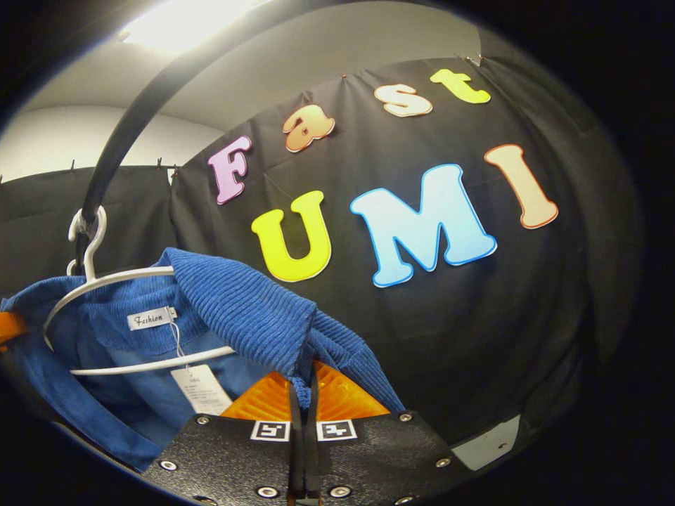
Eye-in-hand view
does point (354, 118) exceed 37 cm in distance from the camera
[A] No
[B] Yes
[B]
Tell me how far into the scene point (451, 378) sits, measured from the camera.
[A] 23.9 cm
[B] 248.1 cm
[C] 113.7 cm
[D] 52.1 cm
[D]
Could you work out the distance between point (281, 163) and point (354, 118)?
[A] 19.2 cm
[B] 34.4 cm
[B]
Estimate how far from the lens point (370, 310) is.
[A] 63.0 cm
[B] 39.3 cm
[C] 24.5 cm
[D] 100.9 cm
[A]
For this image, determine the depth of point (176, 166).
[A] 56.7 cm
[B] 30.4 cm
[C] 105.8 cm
[C]
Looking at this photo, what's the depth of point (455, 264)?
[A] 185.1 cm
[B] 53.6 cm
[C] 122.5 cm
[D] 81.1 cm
[B]
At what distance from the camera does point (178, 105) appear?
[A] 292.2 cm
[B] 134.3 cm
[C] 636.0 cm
[B]
